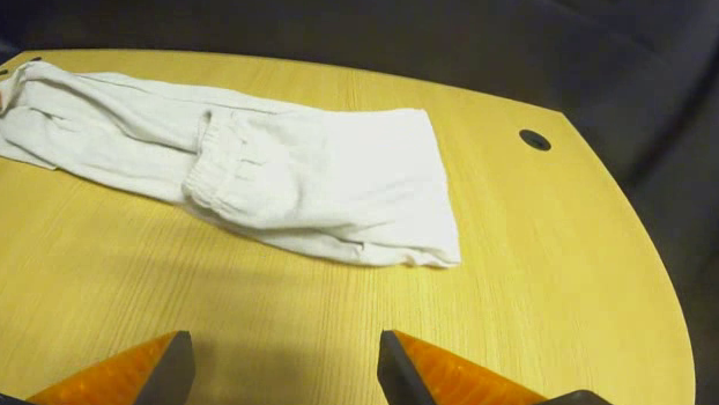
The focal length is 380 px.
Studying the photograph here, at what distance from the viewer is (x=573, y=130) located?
0.60 metres

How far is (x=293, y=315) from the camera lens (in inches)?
10.17

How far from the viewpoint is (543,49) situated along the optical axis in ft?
1.66

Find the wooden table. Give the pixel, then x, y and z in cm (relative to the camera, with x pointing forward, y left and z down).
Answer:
[238,404], at (19.8, 7.0, 15.1)

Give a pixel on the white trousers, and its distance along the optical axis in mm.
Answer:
[331, 184], 319 mm

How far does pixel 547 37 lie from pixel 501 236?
1.267 feet

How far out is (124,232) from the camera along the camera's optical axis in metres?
0.27

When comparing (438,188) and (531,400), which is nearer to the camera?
(531,400)

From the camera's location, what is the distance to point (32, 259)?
0.22 m

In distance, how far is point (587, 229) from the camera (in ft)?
1.33

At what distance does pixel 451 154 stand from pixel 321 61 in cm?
27.0

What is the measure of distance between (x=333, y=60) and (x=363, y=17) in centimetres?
9.8

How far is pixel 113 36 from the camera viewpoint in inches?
18.02

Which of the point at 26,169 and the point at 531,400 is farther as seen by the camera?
the point at 26,169

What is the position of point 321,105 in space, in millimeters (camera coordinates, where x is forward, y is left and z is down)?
(466, 46, -143)

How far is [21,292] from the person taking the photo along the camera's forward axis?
0.19 m

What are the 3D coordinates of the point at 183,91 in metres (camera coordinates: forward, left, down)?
(0.388, 0.208, -0.151)

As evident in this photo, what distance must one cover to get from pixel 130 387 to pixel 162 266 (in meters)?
0.19

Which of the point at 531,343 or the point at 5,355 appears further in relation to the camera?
the point at 531,343
